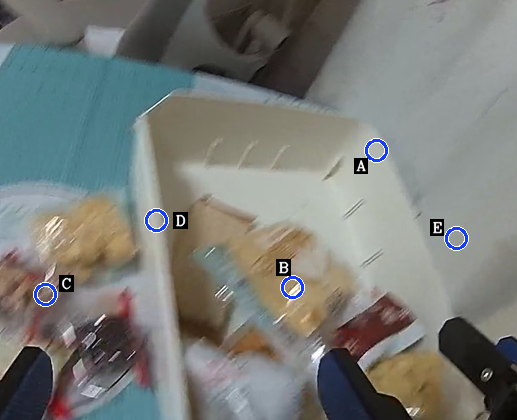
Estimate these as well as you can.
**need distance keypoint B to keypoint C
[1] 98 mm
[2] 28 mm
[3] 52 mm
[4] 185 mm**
4

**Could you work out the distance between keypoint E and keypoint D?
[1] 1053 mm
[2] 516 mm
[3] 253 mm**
3

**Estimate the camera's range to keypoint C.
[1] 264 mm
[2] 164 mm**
1

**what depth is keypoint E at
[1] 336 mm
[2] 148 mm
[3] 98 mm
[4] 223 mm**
1

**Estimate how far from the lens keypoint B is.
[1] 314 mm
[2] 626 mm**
1

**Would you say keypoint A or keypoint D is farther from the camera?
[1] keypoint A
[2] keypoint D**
1

